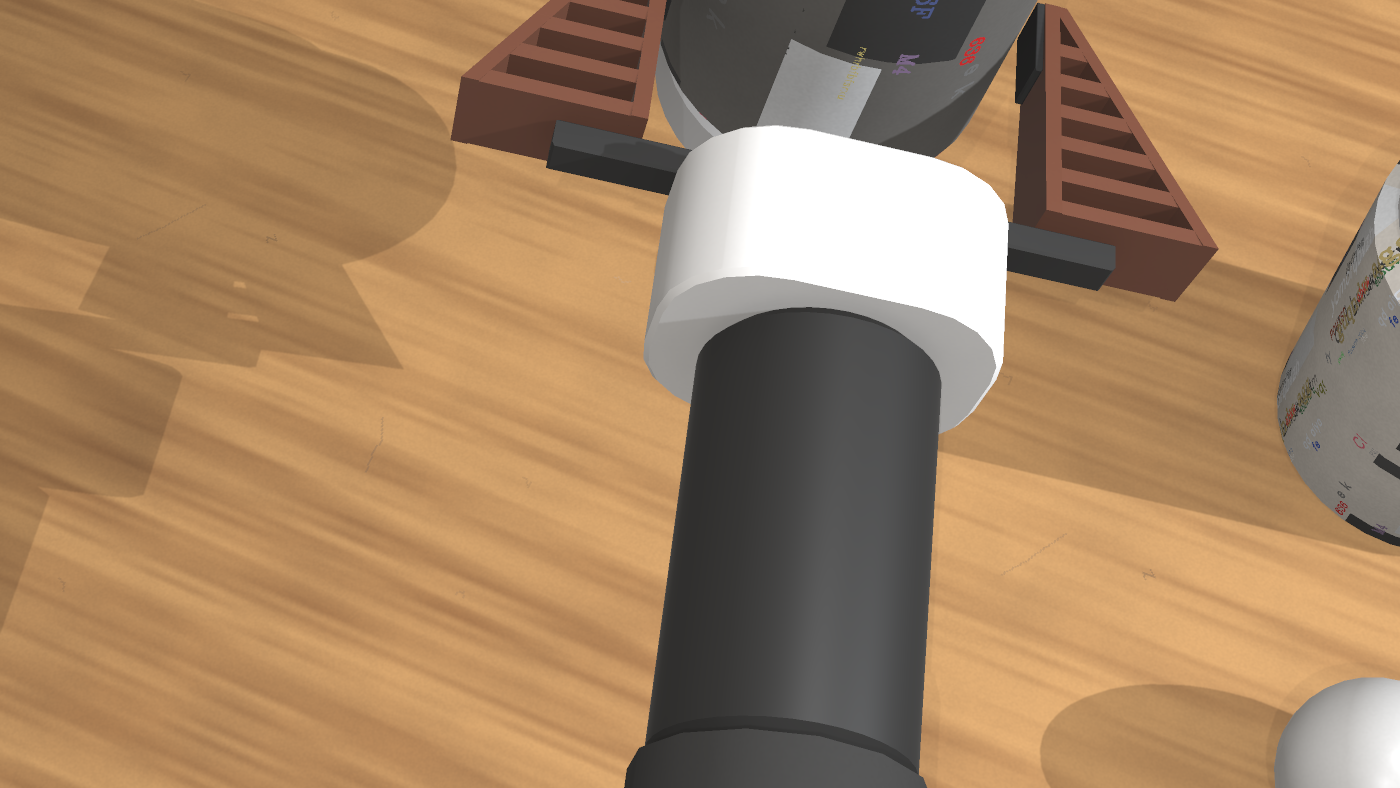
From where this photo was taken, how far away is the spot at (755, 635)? Looks like 29.4cm.
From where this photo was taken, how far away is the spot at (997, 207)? Looks like 34.5cm.
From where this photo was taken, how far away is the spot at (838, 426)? Looks like 31.3cm.
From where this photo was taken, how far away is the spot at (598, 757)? Looks like 44.3cm.
